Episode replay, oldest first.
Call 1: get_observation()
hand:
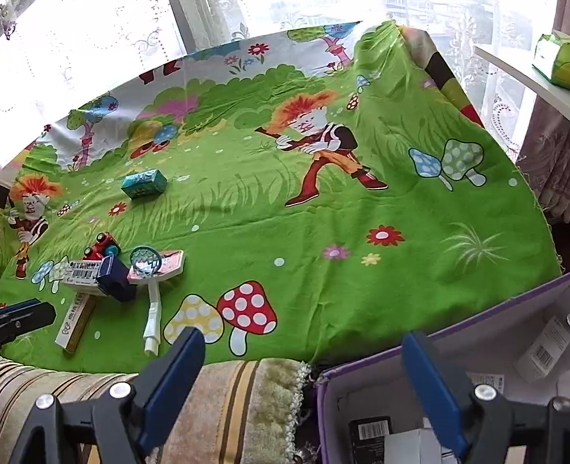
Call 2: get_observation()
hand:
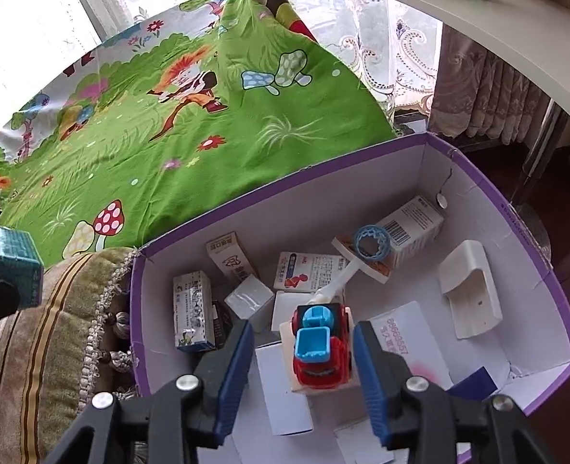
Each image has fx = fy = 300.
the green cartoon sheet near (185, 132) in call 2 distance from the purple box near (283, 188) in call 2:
18.8 cm.
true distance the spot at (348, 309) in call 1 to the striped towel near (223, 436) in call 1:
13.9 cm.
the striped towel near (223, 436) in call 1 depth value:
14.0 cm.
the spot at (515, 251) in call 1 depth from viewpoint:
22.6 cm.
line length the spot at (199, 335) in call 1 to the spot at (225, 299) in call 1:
16.7 cm.
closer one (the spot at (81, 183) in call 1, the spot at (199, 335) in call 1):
The spot at (199, 335) in call 1.
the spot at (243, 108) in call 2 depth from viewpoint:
33.6 cm.
